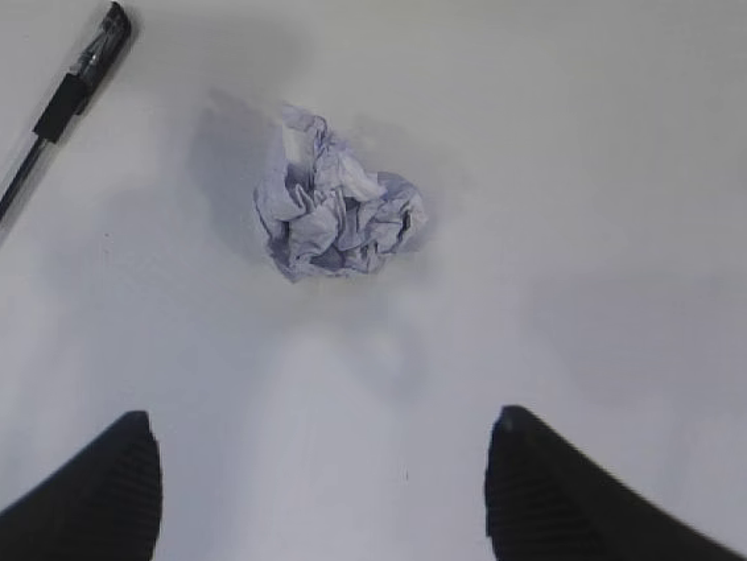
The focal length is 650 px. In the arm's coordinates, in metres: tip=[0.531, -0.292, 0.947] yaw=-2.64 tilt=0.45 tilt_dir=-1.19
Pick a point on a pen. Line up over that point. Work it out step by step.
Pen: pixel (97, 58)
Where the gripper would land: (291, 356)
Gap right in the image ≈ -0.083 m
Gap up in the image ≈ 0.130 m
Image right, in the arm's axes = (cos(yaw), sin(yaw)) = (cos(-2.64), sin(-2.64)) = (-0.877, -0.481)
Image up, in the arm's axes = (-sin(yaw), cos(yaw)) = (0.481, -0.877)
Move = gap right × image right + gap up × image up = -0.083 × (-0.877, -0.481) + 0.130 × (0.481, -0.877) = (0.135, -0.074) m
Goal = tip + move = (0.531, -0.292) + (0.135, -0.074) = (0.666, -0.366) m
Length of the move = √(0.135² + (-0.074)²) = 0.154 m
Lined up before moving (within 0.02 m)? 0.154 ≥ 0.02, so no
